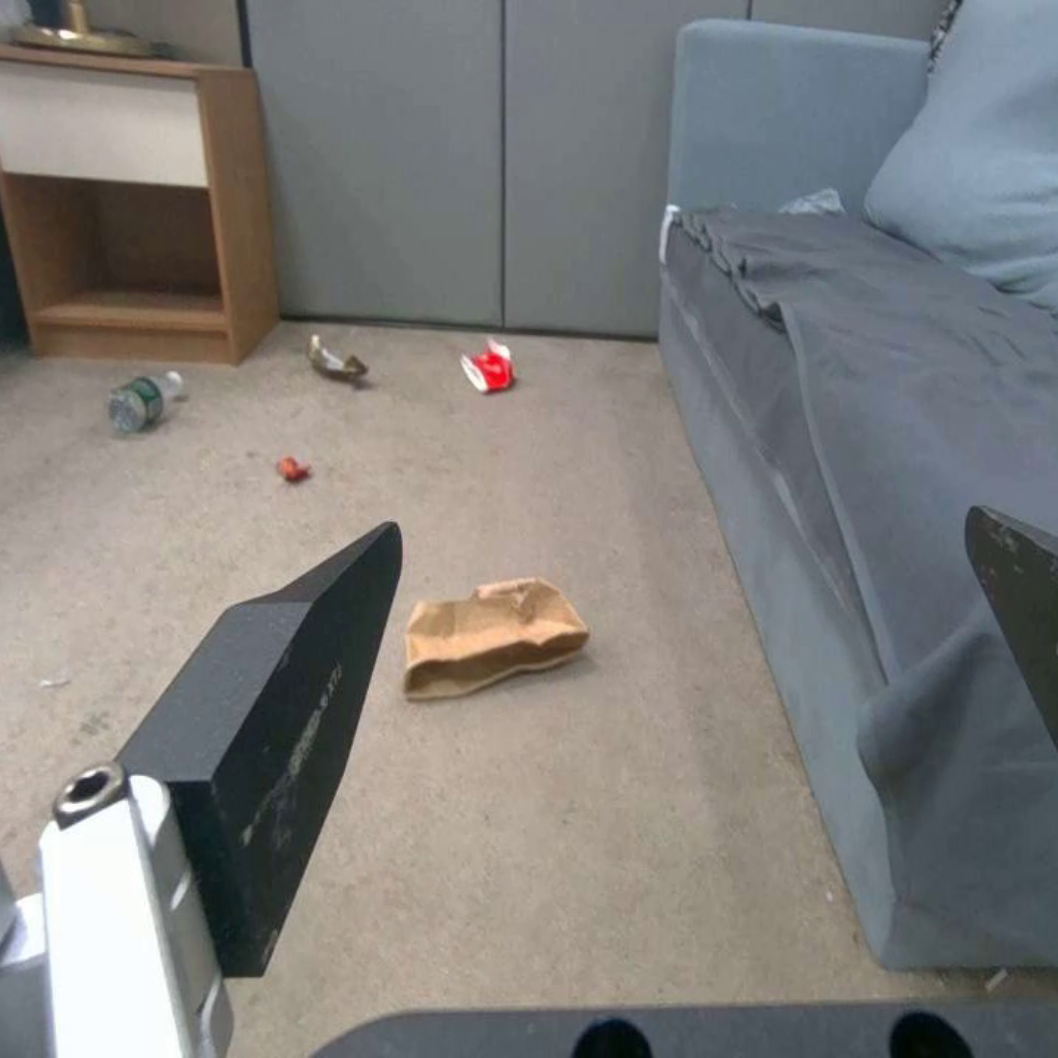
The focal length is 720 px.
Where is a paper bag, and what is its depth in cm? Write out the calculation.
Position in the image: (491, 634)
Edges: (405, 660), (576, 612)
Apparent span = √((576 - 405)² + (660 - 612)²) = 178 px
Real span ≈ 20.3 cm
Distance = focal length · real span / apparent span = 720 · 20.3 / 178 = 82.1 cm
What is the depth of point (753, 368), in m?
0.838
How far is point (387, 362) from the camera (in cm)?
153.8
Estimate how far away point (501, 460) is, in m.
1.246
